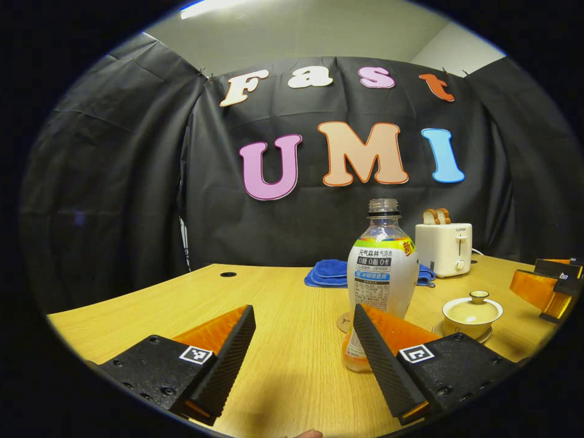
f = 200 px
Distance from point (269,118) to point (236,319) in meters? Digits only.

0.944

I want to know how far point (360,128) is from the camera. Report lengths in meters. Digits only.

0.753

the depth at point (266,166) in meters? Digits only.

0.800

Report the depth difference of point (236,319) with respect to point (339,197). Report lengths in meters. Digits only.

-0.635

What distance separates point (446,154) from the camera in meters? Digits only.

0.644

